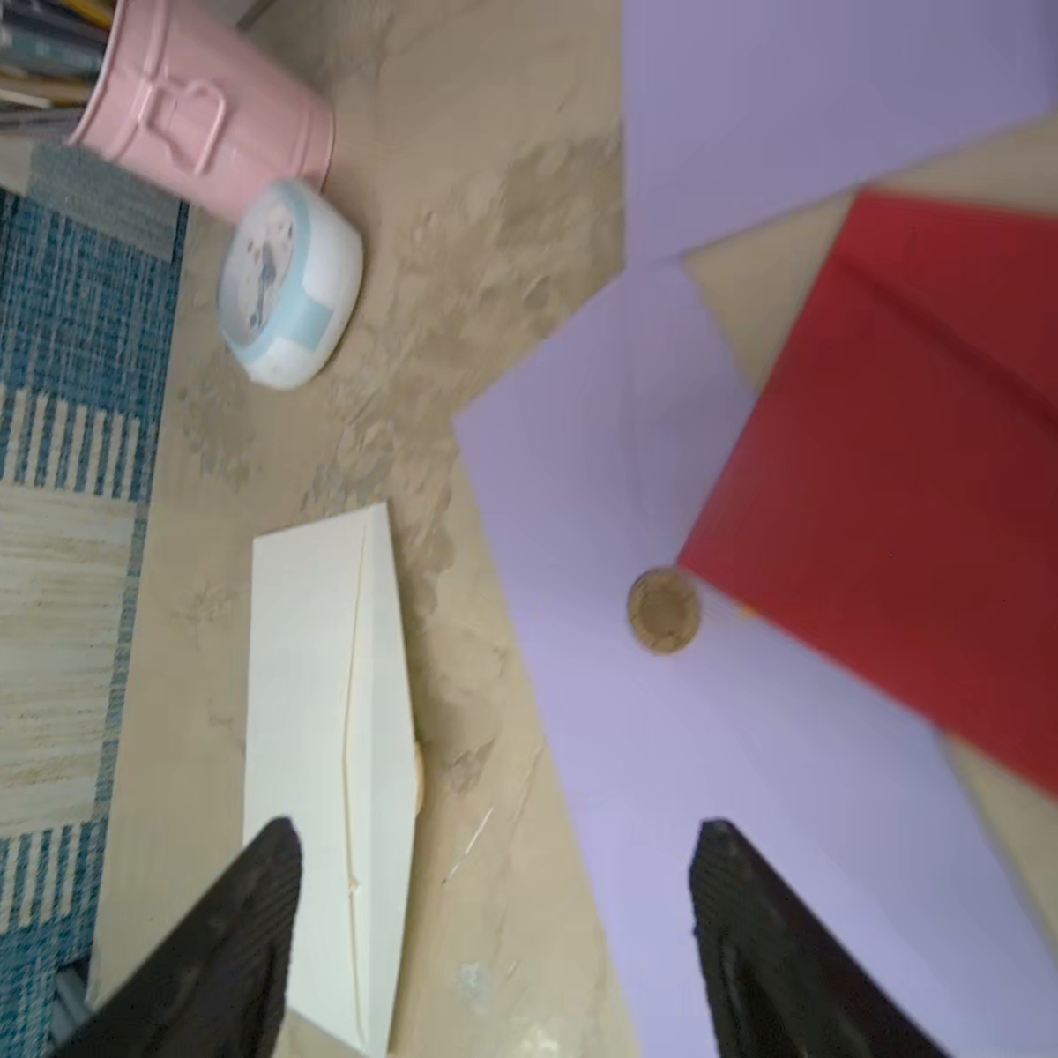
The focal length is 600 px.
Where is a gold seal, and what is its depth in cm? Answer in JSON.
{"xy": [663, 610], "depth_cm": 18.9}
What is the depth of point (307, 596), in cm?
31.7
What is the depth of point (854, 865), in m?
0.15
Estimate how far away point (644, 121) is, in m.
0.22
